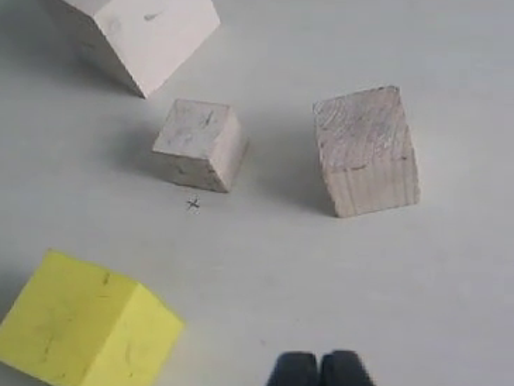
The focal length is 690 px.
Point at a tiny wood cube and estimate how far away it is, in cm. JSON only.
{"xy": [202, 142], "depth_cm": 40.2}
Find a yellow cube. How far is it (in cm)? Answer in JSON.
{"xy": [85, 328], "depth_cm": 33.8}
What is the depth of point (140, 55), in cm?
46.0
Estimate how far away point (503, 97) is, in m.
0.424
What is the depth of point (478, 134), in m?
0.416
